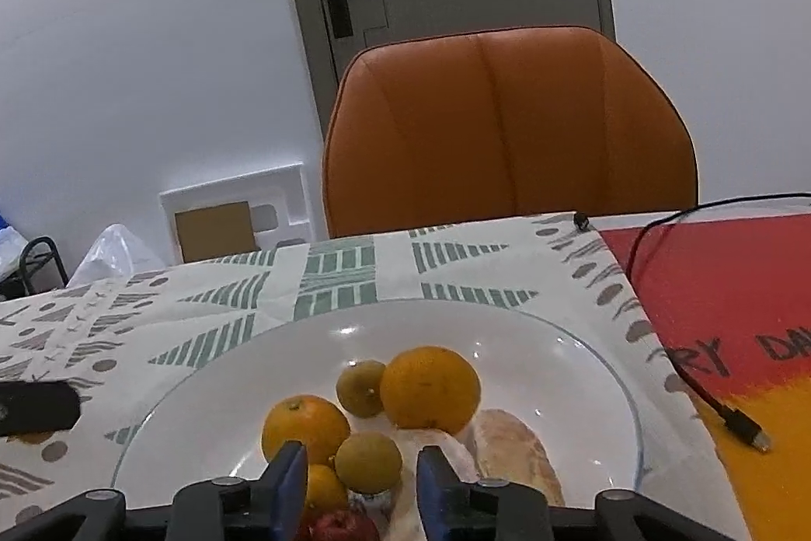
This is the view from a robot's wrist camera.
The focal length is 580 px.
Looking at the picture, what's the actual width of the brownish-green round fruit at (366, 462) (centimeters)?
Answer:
2.6 cm
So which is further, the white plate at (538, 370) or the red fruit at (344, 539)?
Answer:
the white plate
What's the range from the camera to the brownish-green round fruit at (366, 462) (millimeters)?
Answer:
219 mm
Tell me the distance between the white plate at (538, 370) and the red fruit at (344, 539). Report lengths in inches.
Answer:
4.5 in
